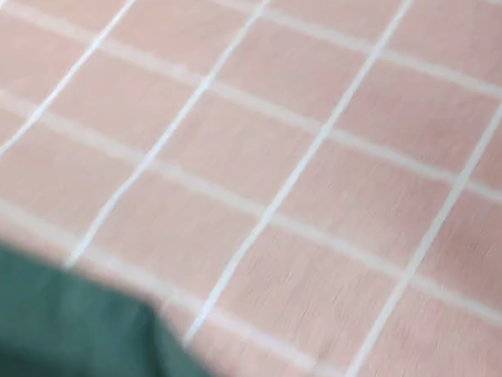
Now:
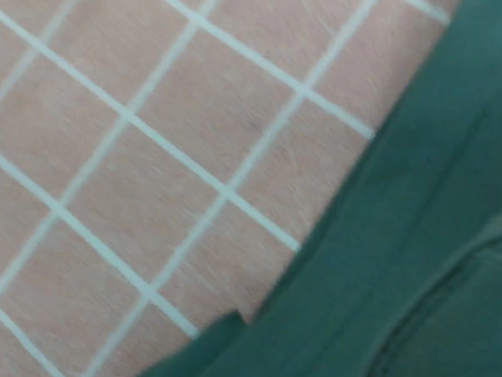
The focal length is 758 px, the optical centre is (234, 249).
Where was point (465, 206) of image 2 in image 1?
out of view
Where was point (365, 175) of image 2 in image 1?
out of view
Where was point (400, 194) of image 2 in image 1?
out of view
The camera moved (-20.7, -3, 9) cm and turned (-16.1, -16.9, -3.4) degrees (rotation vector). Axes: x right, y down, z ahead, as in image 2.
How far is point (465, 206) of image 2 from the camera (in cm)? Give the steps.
Same point in image 1: out of view, so can't triangulate
Estimated depth ~ 19.3 cm
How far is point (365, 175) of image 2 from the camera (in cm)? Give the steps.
Same point in image 1: out of view, so can't triangulate
Estimated depth ~ 20.5 cm
